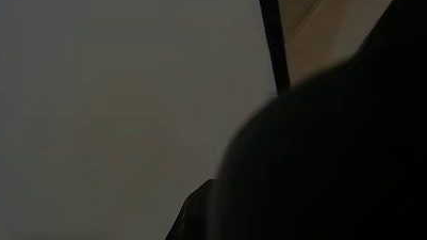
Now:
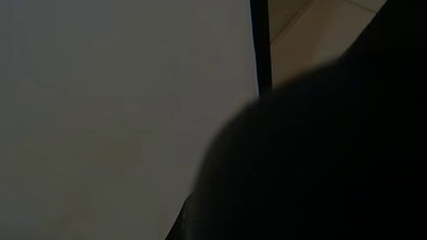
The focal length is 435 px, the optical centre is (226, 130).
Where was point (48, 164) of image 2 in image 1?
[73, 185]
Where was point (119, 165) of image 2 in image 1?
[143, 178]
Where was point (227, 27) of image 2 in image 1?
[239, 31]
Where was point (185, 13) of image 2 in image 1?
[195, 23]
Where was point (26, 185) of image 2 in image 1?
[53, 206]
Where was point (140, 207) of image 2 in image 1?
[166, 216]
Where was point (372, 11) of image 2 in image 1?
out of view
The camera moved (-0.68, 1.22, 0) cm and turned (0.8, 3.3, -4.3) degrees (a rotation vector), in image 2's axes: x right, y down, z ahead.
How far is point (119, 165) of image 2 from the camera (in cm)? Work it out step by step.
In image 1: (143, 178)
Lens distortion: small
Corrected for the turn = (143, 178) rotated by (-0.8, -3.3, 4.3) degrees = (113, 177)
Parallax in y = 177 - 165 = 12 px
Pixels from centre = 177 - 130 = 47 px
Depth = (focal length · move down - pixels from centre · move ahead) / parallax = (435 · 1.22 - 47 · 0) / 12 = (530.7 - 0) / 12 = 530.7 / 12 = 44.2 cm
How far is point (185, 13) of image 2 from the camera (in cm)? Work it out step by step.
In image 1: (195, 23)
Lens distortion: small
Corrected for the turn = (195, 23) rotated by (-0.8, -3.3, 4.3) degrees = (178, 26)
Parallax in y = 26 - 13 = 13 px
Pixels from centre = 26 - 130 = -104 px
Depth = (focal length · move down - pixels from centre · move ahead) / parallax = (435 · 1.22 - (-104) · 0) / 13 = (530.7 - 0) / 13 = 530.7 / 13 = 40.8 cm
